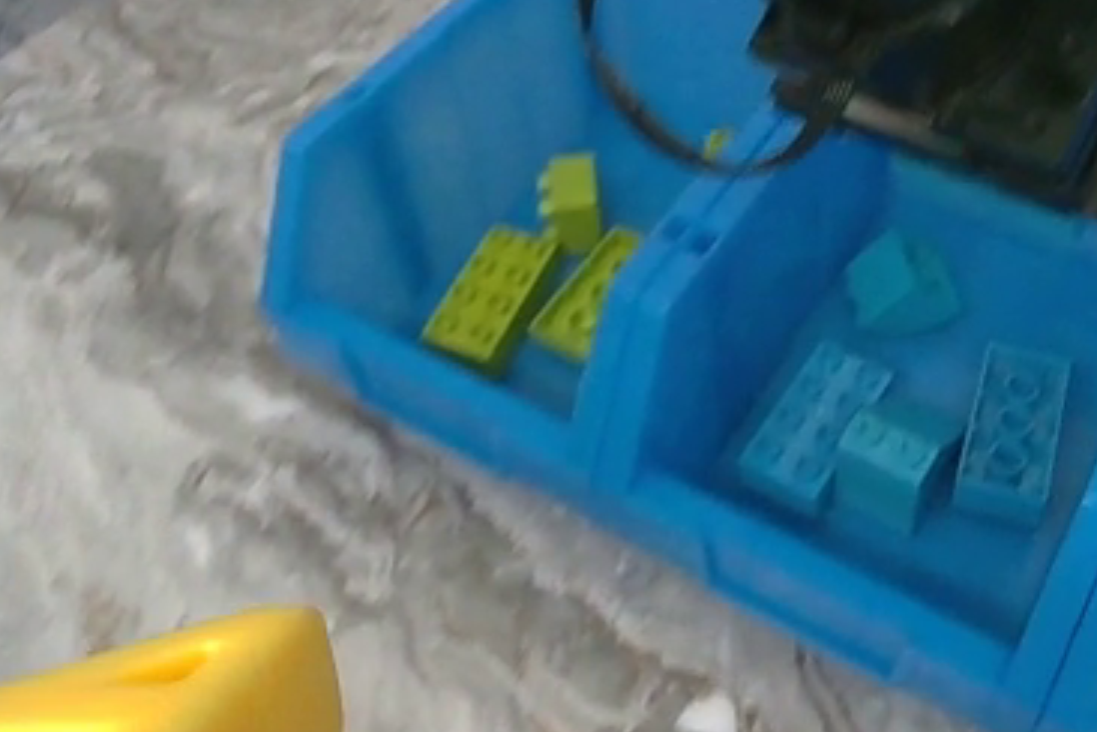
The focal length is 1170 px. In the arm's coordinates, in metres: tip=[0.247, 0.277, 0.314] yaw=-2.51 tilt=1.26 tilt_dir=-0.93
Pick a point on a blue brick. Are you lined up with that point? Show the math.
Blue brick: pixel (1014, 433)
Spot straight below the gripper: below the picture
Error right in the picture: about 0.100 m
Error up in the picture: about 0.216 m
Picture right, in the arm's axes = (cos(yaw), sin(yaw)) = (cos(-2.51), sin(-2.51)) = (-0.807, -0.590)
Picture up, in the arm's axes = (-sin(yaw), cos(yaw)) = (0.590, -0.807)
Move = error right * picture right + error up * picture up = 0.100 * (-0.807, -0.590) + 0.216 * (0.590, -0.807) = (0.047, -0.233) m
New position = tip + move = (0.247, 0.277) + (0.047, -0.233) = (0.294, 0.044) m
Length of the move = sqrt(0.047^2 + (-0.233)^2) = 0.238 m
Lined up (within 0.02 m)? 0.238 >= 0.02, so no
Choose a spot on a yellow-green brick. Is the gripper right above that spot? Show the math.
Yellow-green brick: pixel (481, 319)
Spot straight below the gripper: below the picture
Error right in the picture: about -0.106 m
Error up in the picture: about 0.271 m
Picture right, in the arm's axes = (cos(yaw), sin(yaw)) = (cos(-2.51), sin(-2.51)) = (-0.807, -0.590)
Picture up, in the arm's axes = (-sin(yaw), cos(yaw)) = (0.590, -0.807)
Move = error right * picture right + error up * picture up = -0.106 * (-0.807, -0.590) + 0.271 * (0.590, -0.807) = (0.245, -0.156) m
New position = tip + move = (0.247, 0.277) + (0.245, -0.156) = (0.492, 0.121) m
Length of the move = sqrt(0.245^2 + (-0.156)^2) = 0.290 m
Lined up (within 0.02 m)? 0.290 >= 0.02, so no
